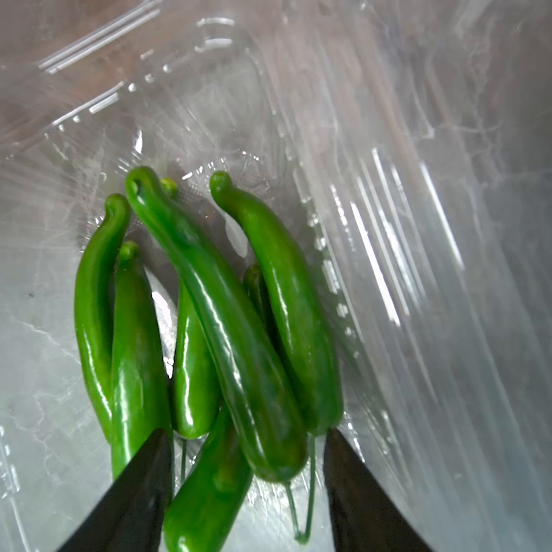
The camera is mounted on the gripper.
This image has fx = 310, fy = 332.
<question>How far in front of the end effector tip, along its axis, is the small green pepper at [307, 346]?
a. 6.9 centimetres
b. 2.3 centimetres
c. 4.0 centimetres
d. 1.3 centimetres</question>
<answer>b</answer>
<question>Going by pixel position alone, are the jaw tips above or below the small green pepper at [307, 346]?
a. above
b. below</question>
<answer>b</answer>
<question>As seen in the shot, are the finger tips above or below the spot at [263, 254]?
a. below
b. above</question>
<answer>a</answer>
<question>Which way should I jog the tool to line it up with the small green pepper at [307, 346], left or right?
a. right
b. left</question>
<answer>a</answer>
